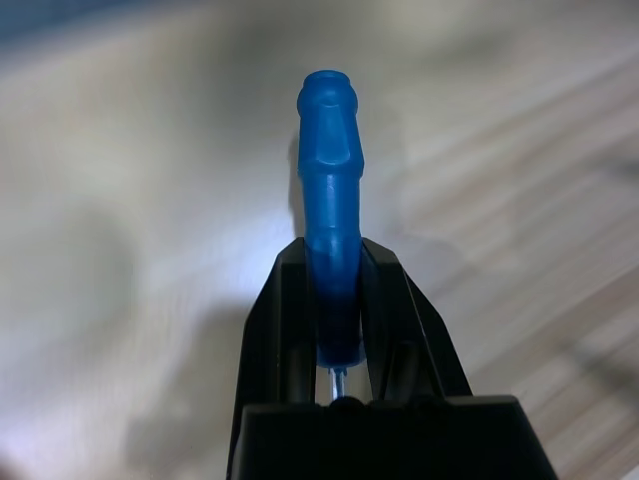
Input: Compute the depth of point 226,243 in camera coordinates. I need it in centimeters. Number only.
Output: 14.7
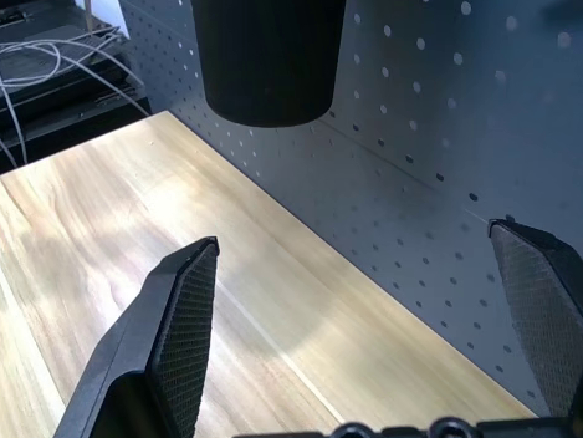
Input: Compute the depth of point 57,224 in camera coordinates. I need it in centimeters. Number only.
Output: 45.0
